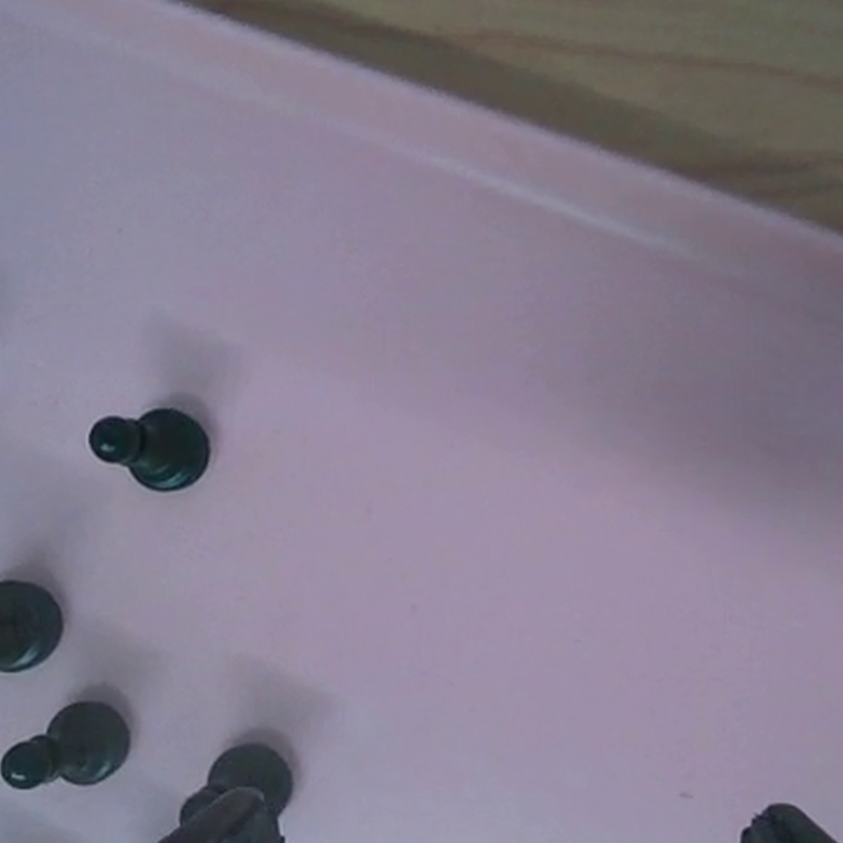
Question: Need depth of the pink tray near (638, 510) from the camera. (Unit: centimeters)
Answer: It's about 16.3 centimeters away.

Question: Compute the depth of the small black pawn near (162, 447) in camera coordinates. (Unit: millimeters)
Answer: I'd estimate 166 millimeters.

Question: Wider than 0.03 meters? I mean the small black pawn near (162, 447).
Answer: Nope.

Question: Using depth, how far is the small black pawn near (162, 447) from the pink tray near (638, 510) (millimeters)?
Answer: I'd say 87 millimeters.

